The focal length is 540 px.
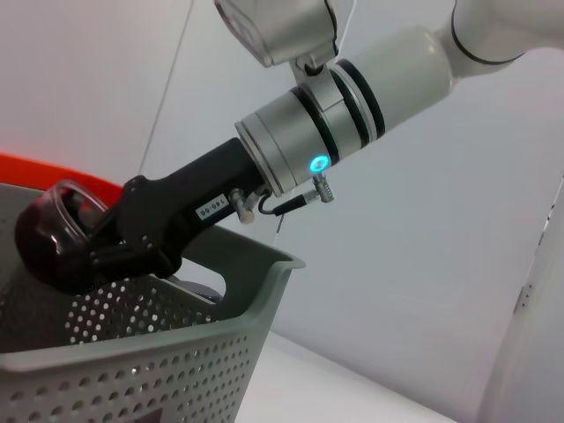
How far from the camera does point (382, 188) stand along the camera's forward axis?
84.5 centimetres

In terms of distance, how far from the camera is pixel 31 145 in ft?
1.483

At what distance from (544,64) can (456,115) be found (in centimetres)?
13.3

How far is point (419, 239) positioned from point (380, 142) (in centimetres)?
16.4

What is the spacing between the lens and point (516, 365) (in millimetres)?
761

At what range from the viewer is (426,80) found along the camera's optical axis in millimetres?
353

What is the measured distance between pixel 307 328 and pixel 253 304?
1.858 feet

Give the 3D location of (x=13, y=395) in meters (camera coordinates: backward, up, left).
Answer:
(-0.185, -0.062, 0.090)

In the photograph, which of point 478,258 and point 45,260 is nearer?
point 45,260

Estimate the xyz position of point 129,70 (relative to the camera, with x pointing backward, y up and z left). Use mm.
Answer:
(-518, 139, 140)

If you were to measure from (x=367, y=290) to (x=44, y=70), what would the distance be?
0.574 metres

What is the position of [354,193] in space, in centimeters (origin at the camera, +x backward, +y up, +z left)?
(-86.1, 3.5, -12.6)

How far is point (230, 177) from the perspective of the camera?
1.174ft

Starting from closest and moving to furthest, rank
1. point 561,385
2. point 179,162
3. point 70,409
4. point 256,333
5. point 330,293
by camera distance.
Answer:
1. point 70,409
2. point 256,333
3. point 179,162
4. point 561,385
5. point 330,293

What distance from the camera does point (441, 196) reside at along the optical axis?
0.810 m

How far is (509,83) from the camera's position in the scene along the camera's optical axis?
0.783m

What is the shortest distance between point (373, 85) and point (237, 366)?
0.200 metres

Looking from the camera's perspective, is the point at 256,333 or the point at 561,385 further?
the point at 561,385

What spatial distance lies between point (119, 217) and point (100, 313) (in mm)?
141

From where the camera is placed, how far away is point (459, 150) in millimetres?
804

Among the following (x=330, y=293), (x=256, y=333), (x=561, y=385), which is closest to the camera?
(x=256, y=333)

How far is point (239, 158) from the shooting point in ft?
1.179
